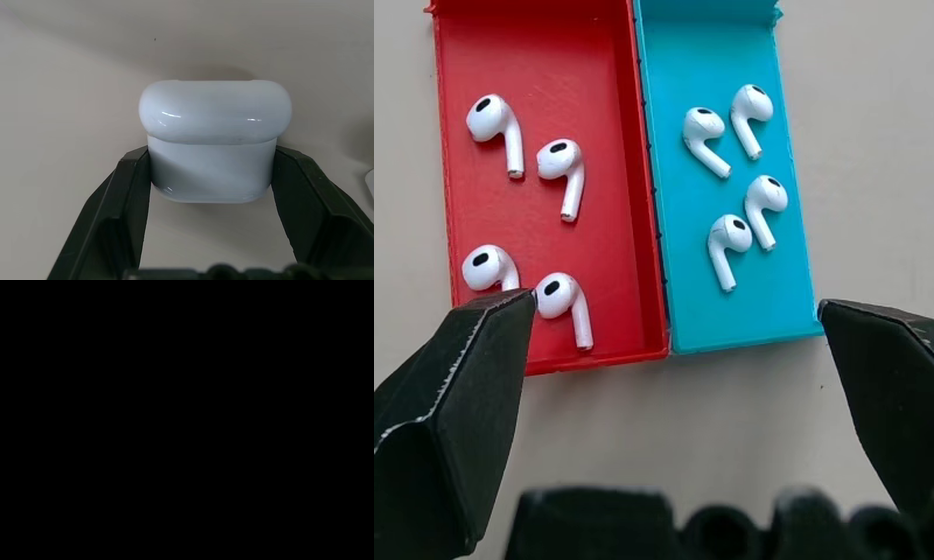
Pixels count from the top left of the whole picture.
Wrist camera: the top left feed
Is distance camera to the small glossy white rounded case at pixel x=215, y=142 smaller than 40 millimetres? Write 1 for yes and 0 for no. -> 0
depth from camera for the spot at pixel x=195, y=35
Give it in mm. -> About 88 millimetres.
Camera distance of the spot at pixel x=273, y=137 in mm? -> About 78 millimetres.
Checking: how far is the spot at pixel x=211, y=93 from my camera right now in mm? -> About 75 millimetres.
What is the distance between the camera and the spot at pixel x=281, y=203 in mm? -> About 83 millimetres.
The spot at pixel x=258, y=147 and the small glossy white rounded case at pixel x=215, y=142: distance in mm? -> About 16 millimetres.
Depth estimate for the spot at pixel x=285, y=107, please. Give it in mm. -> About 75 millimetres.
